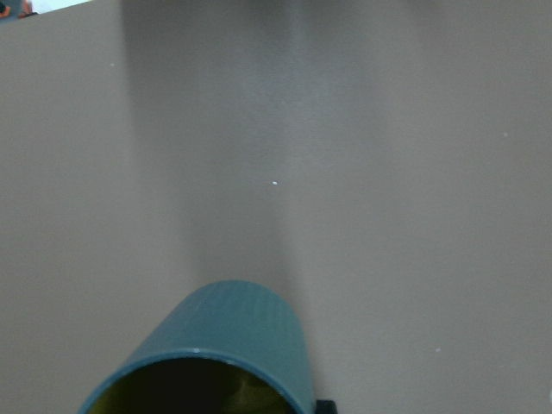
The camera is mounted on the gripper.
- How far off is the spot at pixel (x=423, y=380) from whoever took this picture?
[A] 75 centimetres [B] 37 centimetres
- B
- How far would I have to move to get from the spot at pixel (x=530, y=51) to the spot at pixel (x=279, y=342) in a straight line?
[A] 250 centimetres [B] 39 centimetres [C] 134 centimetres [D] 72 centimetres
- B
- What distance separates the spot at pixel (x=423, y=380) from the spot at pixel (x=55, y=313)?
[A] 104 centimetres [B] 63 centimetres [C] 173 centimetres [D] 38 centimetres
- D
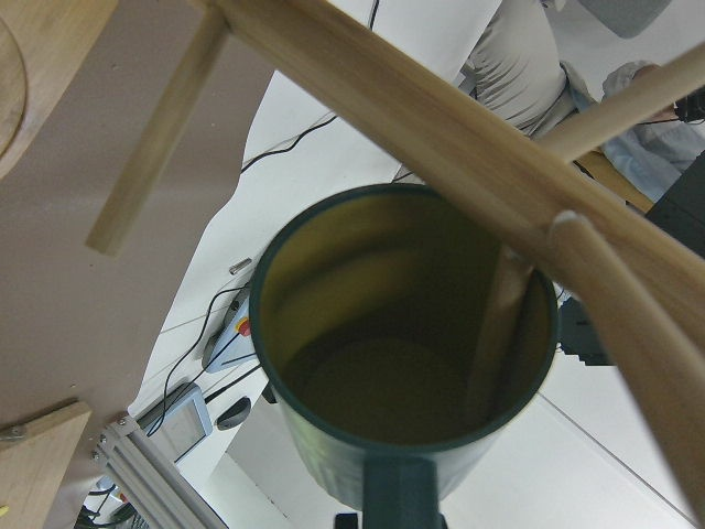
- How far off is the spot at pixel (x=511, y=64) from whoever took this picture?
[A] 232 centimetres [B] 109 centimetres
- B
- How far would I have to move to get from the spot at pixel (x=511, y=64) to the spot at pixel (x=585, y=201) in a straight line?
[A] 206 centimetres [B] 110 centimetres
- B
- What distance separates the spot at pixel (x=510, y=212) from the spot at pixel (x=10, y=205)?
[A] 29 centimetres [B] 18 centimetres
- A
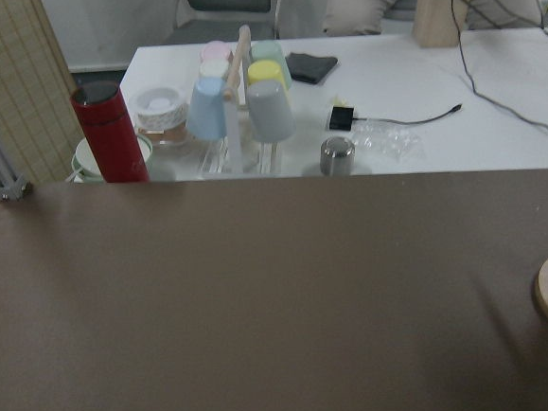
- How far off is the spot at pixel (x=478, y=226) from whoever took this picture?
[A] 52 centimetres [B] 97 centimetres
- A
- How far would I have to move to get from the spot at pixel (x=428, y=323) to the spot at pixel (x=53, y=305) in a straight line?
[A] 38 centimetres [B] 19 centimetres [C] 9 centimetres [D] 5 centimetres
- A
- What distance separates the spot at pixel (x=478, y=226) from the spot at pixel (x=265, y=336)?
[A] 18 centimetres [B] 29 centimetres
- B
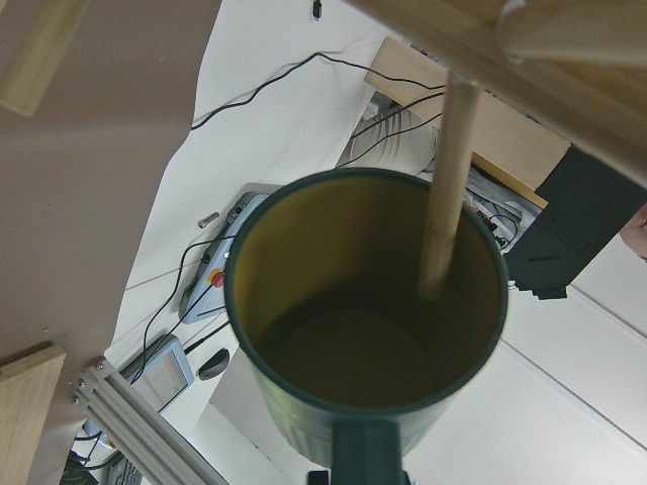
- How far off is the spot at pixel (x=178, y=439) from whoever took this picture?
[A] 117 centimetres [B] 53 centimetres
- B
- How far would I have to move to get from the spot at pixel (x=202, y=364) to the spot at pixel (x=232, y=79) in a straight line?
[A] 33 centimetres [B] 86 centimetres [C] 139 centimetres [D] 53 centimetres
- B
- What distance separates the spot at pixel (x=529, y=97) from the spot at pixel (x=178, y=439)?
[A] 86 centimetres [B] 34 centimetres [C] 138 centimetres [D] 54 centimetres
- D
